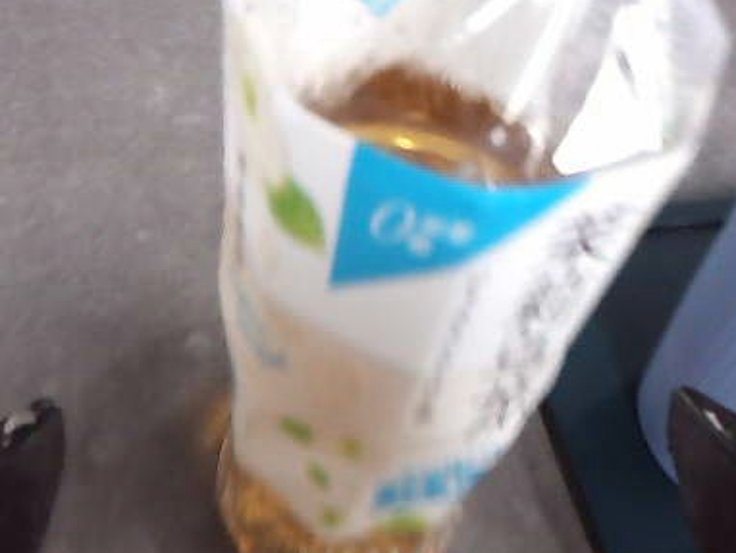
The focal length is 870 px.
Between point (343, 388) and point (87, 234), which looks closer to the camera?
point (343, 388)

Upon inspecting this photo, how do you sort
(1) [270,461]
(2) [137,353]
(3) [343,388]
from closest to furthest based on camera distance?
(3) [343,388] → (1) [270,461] → (2) [137,353]

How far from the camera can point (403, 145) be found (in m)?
0.108

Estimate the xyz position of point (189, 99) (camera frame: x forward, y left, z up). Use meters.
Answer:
(0.317, 0.065, 0.065)

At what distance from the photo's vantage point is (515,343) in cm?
12.5

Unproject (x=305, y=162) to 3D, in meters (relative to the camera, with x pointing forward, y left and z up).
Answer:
(0.098, 0.007, 0.013)

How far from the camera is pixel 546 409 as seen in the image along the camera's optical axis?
0.870ft

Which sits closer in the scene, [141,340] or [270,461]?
[270,461]

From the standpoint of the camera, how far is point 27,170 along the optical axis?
0.288 metres

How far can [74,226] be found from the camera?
0.279 m

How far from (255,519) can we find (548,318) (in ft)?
0.356

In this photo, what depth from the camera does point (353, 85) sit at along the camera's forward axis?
0.349 feet

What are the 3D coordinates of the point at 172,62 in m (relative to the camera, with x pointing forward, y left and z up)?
(0.326, 0.074, 0.081)

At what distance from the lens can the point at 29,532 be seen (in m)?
0.114

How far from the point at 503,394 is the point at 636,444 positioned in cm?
13.8

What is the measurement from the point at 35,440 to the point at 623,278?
8.73 inches

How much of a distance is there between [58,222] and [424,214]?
8.31 inches

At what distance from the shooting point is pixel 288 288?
12.0cm

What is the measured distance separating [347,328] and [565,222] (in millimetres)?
35

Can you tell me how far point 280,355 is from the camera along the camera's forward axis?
0.136 meters

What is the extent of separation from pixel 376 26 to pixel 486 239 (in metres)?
0.029

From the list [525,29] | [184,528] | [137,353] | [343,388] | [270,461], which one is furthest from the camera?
[137,353]
